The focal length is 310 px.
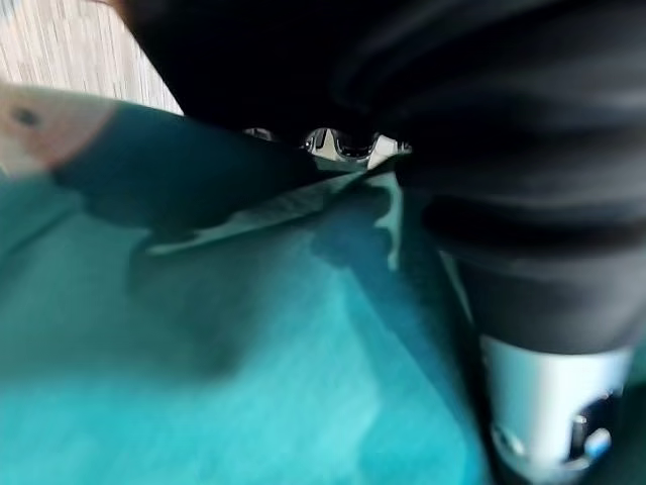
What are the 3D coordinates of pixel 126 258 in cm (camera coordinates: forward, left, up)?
(9.2, 5.9, 0.1)

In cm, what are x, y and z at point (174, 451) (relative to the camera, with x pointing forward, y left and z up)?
(7.0, 3.4, -4.2)

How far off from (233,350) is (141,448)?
0.088 feet

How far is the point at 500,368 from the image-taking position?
0.08 metres

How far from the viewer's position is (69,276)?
8.6cm

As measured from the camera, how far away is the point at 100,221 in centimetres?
9.4

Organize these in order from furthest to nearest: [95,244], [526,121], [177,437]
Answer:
[95,244], [177,437], [526,121]

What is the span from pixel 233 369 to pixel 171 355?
0.02 metres

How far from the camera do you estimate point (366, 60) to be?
0.205 feet

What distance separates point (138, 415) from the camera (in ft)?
0.23

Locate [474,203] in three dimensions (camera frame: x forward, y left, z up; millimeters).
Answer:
(62, -28, 11)

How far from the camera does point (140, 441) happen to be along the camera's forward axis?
6.9 centimetres

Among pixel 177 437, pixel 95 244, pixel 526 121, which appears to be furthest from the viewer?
pixel 95 244

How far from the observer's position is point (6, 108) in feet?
0.34

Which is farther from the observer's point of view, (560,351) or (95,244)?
(95,244)

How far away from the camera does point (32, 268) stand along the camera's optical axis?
0.276 feet

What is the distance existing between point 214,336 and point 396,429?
0.173ft

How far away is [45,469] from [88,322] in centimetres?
3.2

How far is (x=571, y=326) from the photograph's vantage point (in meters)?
0.06

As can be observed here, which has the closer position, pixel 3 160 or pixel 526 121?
pixel 526 121

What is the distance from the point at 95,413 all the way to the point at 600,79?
0.364 feet

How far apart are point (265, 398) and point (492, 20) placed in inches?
3.33

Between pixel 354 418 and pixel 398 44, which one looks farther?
pixel 354 418
